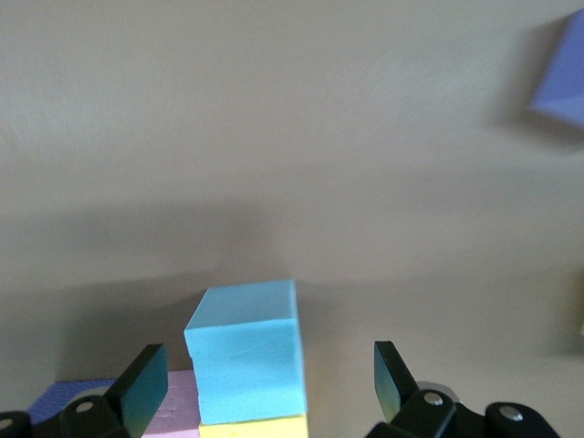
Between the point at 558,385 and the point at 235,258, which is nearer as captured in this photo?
the point at 235,258

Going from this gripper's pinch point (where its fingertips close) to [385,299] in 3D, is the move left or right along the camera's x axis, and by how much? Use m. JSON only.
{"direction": "right", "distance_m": 0.076}

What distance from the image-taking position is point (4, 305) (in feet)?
0.807

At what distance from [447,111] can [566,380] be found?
0.727 feet

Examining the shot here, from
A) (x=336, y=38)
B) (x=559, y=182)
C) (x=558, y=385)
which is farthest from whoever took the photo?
(x=558, y=385)

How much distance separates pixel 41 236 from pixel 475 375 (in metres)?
0.325

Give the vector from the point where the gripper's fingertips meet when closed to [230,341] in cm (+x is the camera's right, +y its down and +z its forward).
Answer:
(-2.3, 0.4, 2.3)

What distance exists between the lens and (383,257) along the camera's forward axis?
0.244m

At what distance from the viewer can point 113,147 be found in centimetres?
22.4

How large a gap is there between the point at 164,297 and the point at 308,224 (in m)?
0.111

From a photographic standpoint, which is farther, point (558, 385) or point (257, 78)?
point (558, 385)

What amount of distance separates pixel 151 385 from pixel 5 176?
19.0cm

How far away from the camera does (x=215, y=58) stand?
0.213 metres

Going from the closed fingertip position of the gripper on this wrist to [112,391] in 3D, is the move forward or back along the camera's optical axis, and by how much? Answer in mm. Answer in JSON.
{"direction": "back", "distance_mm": 50}

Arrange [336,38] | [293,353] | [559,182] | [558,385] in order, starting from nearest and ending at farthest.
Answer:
[293,353] → [336,38] → [559,182] → [558,385]

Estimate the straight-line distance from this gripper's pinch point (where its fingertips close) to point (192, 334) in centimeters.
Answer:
4.7

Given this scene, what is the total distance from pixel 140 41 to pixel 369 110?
0.146 metres

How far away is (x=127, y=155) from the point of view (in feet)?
0.738

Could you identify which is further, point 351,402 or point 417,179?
point 351,402

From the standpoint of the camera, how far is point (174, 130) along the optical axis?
22.1 centimetres

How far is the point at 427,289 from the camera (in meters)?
0.249

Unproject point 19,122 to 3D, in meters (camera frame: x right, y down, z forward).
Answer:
(-0.175, -0.062, 0.223)

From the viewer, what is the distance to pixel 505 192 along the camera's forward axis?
0.237 metres

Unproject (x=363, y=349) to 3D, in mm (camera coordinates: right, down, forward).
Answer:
(51, 94, 257)

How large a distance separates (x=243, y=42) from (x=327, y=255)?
0.145 meters

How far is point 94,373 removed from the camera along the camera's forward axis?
10.10 inches

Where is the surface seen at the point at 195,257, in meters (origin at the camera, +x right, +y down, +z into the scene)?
(-0.066, 0.025, 0.237)
